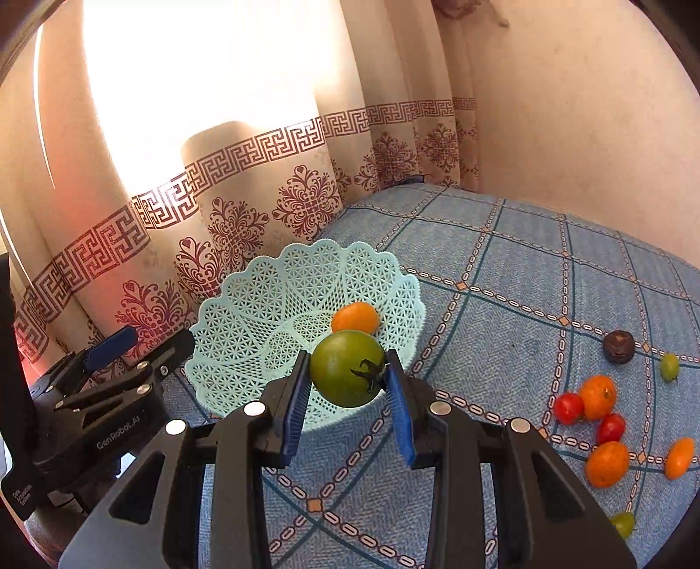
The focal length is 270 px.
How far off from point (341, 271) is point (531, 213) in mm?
355

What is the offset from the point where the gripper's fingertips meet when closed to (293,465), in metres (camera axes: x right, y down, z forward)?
(-0.043, 0.099, 0.043)

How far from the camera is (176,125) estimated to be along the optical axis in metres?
0.27

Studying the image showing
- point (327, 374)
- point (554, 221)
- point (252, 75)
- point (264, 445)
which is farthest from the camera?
point (554, 221)

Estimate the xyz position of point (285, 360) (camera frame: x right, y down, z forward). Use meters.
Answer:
(-0.060, 0.069, 0.249)

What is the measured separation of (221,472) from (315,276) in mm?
263

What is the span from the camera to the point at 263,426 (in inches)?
2.78

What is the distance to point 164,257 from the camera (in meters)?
0.25

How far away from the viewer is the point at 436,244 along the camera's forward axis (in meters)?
0.34

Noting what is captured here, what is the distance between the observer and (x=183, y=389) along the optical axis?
0.24 metres

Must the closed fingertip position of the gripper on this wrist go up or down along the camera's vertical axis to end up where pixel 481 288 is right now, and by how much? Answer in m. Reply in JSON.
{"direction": "up", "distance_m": 0.037}

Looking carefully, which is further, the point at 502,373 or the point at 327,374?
the point at 502,373

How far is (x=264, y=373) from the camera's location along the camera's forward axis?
243 millimetres

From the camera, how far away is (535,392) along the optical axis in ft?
0.57

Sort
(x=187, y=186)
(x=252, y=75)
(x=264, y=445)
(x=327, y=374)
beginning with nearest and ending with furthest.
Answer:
(x=264, y=445) < (x=327, y=374) < (x=187, y=186) < (x=252, y=75)

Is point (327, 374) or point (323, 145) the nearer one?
point (327, 374)

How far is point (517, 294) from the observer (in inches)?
10.03

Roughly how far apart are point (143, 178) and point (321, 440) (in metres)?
0.31

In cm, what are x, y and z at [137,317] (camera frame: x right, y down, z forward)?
(-23.3, 3.2, 23.2)

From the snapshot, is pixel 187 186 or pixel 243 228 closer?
pixel 187 186

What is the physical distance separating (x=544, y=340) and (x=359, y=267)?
20.7 cm

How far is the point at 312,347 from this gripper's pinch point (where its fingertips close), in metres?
0.13

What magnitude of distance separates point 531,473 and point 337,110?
535 millimetres

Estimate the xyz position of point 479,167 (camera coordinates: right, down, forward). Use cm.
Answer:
(54.0, -49.6, 93.5)

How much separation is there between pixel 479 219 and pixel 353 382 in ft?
1.21

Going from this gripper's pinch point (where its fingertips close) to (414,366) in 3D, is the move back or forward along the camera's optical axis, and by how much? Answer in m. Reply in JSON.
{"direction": "forward", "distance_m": 0.094}

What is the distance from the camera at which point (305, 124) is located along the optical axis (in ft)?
1.17
